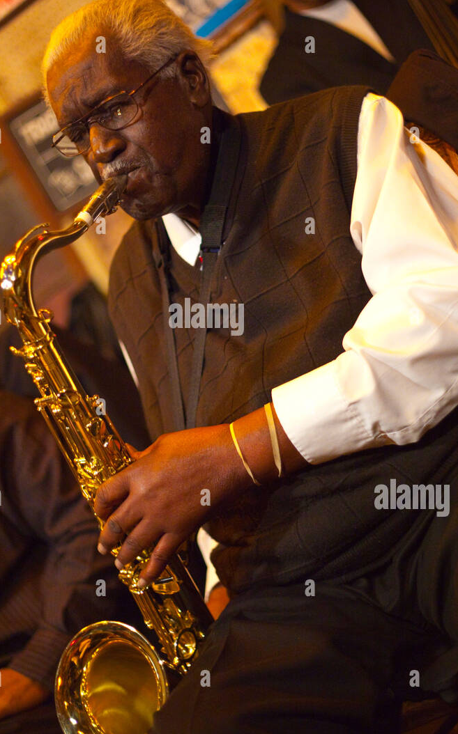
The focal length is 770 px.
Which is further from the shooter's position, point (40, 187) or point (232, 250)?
point (40, 187)

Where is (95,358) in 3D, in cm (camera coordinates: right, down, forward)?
(-44, -3, 252)

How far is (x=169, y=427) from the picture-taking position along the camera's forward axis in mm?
2106

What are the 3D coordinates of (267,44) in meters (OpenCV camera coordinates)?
(0.14, -1.19, 2.82)

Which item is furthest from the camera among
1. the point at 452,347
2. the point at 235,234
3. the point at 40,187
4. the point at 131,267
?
the point at 40,187

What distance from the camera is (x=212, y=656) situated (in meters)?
1.68

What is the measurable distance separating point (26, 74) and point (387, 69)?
175 centimetres

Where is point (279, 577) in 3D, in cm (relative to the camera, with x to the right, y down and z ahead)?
(11, 46, 169)

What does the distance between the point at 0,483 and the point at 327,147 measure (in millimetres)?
1426

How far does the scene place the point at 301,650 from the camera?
1544 mm

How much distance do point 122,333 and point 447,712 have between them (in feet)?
4.29

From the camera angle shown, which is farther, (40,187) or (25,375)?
(40,187)

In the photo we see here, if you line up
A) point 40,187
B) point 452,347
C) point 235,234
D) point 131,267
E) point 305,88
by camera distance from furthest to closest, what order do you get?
point 40,187 → point 305,88 → point 131,267 → point 235,234 → point 452,347

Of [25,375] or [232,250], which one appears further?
[25,375]

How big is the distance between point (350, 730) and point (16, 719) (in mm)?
1091

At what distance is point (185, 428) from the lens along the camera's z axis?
1.98 meters

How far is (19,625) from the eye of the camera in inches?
91.4

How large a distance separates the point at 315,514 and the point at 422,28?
1.61 meters

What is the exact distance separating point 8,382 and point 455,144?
1676 millimetres

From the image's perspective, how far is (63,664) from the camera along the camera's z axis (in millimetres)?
2028

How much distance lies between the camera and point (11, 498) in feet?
7.94

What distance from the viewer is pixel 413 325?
143cm

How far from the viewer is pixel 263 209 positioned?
1.88m
